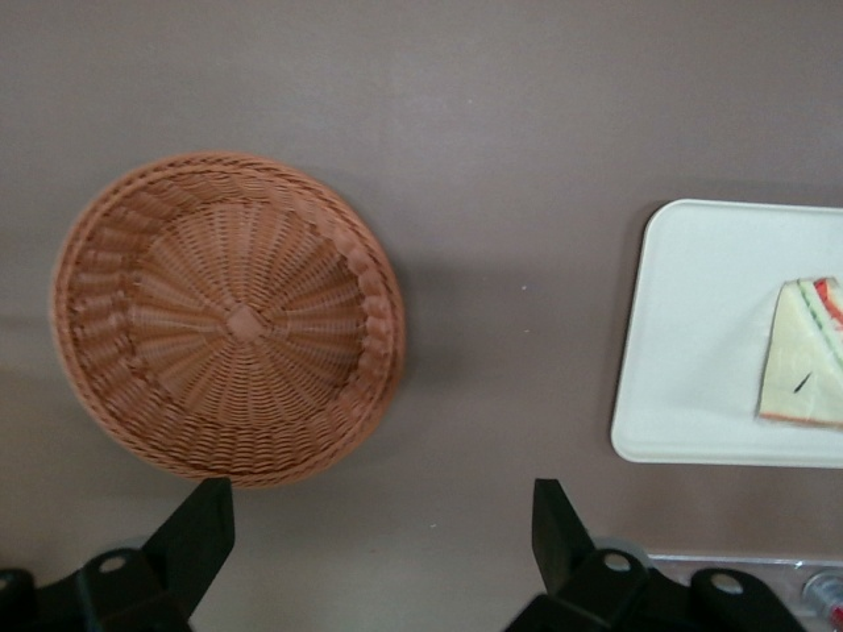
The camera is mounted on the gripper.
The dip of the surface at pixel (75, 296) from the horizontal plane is 60°.
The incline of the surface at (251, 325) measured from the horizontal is 3°.
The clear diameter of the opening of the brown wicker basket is 274 millimetres.
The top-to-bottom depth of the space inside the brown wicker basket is 43 millimetres.
